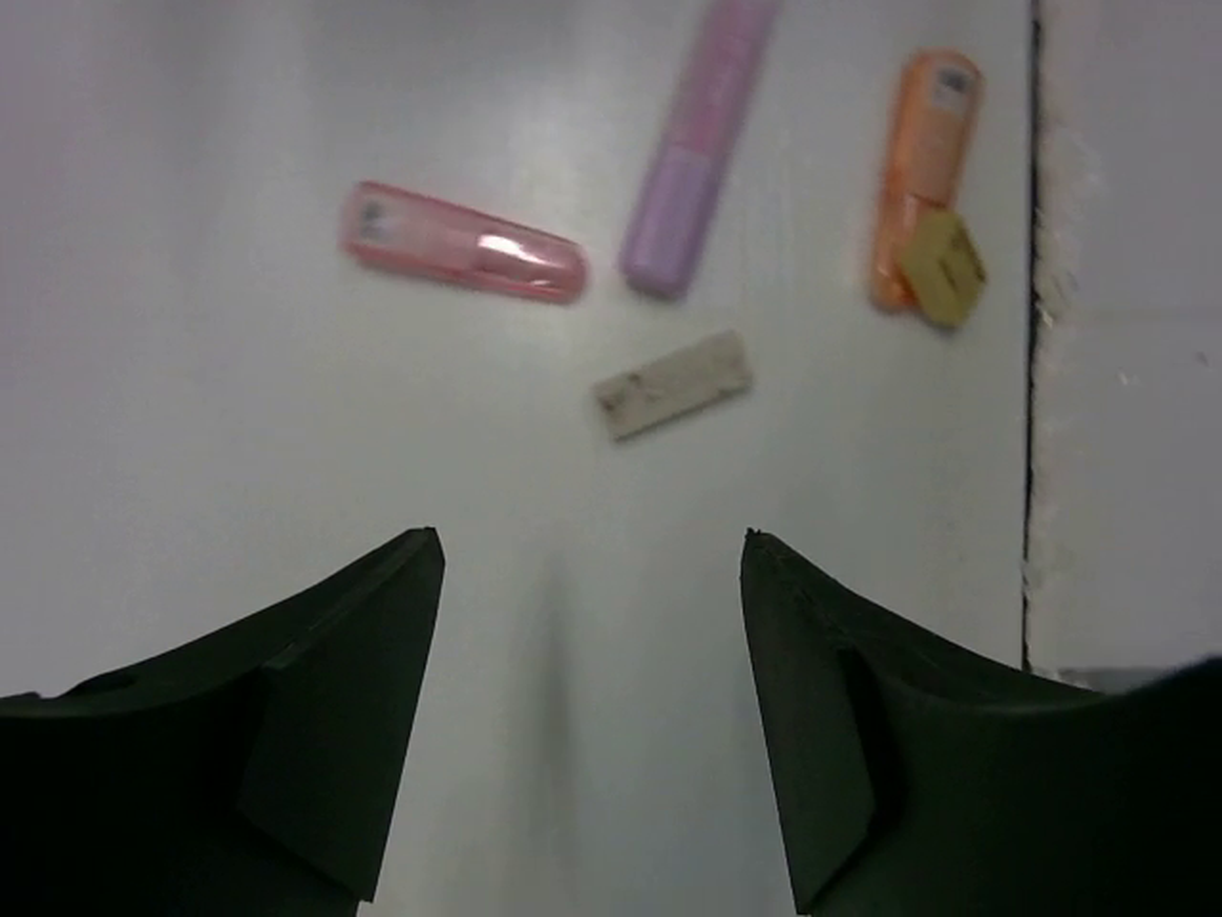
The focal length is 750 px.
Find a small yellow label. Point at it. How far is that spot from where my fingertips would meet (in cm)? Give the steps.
Where the fingertips would meet: at (584, 552), depth ≈ 14.9 cm
Small yellow label: at (940, 262), depth ≈ 23.8 cm
Forward = object depth − fingertip depth = 23.8 − 14.9 = 8.9 cm
Right of the fingertips ≈ 11.0 cm
Down from the fingertips ≈ -8.1 cm
Distance = √(forward² + right² + down²) = √(8.9² + 11.0² + (-8.1)²) = 16.3 cm
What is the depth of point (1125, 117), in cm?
25.3
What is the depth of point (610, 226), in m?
0.263
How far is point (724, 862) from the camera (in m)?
0.276
